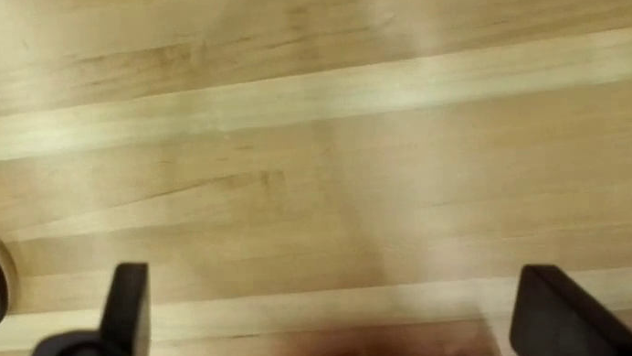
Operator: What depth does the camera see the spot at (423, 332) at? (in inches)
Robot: Close to 16.6 in.
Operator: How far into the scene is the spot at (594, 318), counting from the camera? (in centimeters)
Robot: Close to 13.9 cm.
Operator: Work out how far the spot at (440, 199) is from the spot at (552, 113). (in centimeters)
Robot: Close to 7.3 cm.
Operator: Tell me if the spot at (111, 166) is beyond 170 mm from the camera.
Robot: yes
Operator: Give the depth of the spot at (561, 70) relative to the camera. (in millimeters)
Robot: The spot at (561, 70) sits about 379 mm away.
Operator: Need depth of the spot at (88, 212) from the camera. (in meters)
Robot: Maybe 0.399 m.
